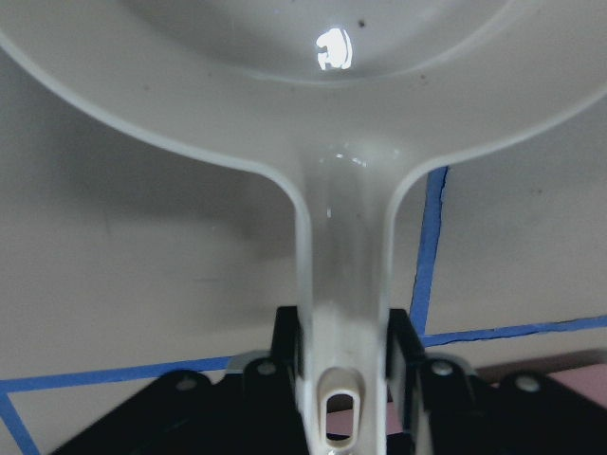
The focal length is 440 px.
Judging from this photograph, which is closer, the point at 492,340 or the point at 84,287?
the point at 84,287

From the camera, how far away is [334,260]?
14.4 cm

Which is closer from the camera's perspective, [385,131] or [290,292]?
[385,131]

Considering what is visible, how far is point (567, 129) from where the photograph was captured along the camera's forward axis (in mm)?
207

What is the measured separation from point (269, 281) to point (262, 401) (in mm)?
129

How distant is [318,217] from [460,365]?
2.49 inches

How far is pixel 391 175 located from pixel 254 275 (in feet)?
0.332

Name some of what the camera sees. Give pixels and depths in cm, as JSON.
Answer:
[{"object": "dustpan handle", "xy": [342, 284], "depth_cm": 14.5}]

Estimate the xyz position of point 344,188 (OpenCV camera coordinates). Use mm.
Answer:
(12, -13, 145)

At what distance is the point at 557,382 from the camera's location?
0.299 ft

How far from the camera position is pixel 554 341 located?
0.877 ft

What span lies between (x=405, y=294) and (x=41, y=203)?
0.581 ft

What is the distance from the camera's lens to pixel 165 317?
0.217 metres

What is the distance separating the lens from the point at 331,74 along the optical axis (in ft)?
0.558

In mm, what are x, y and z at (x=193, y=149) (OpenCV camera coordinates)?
(-29, -20, 111)

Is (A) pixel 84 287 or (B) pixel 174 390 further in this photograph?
(A) pixel 84 287

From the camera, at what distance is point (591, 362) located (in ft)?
0.925

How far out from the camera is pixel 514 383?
0.303ft
